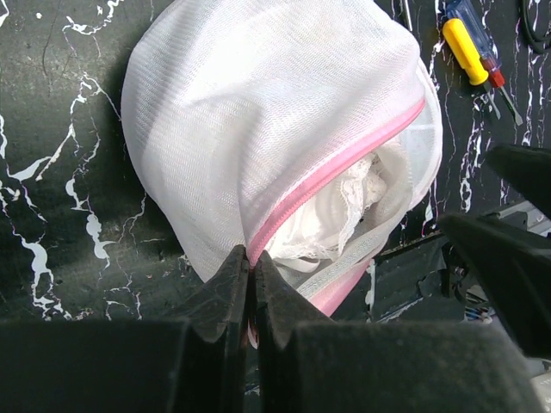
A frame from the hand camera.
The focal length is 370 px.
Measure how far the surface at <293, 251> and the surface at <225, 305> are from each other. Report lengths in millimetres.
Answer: 114
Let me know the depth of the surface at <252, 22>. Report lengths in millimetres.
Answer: 178
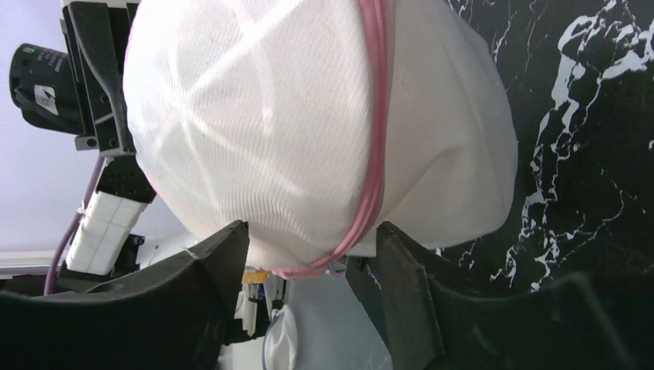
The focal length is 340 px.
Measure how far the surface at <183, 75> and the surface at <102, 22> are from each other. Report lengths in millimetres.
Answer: 133
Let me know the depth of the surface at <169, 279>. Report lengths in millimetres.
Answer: 72
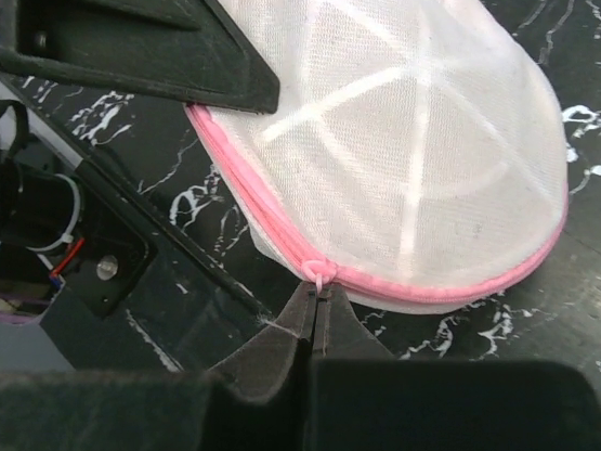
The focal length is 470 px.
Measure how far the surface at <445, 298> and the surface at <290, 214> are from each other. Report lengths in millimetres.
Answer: 62
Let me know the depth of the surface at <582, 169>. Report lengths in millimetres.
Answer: 253
